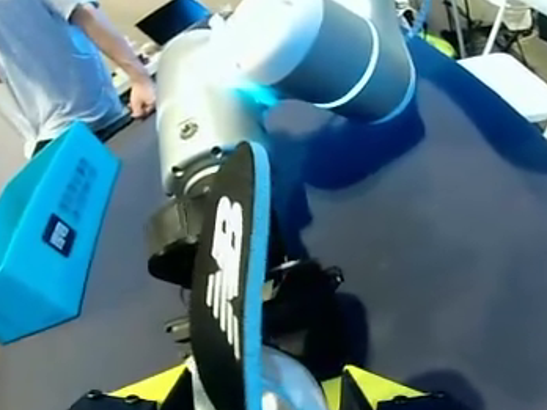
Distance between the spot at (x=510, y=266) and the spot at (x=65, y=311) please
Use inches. 20.9 inches
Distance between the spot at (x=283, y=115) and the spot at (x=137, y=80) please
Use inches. 19.5 inches
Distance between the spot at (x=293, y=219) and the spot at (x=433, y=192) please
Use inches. 5.8 inches
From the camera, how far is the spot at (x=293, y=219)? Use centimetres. 35.0 centimetres
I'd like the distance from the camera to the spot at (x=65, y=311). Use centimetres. 38.8 centimetres
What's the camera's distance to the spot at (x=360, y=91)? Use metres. 0.265 metres
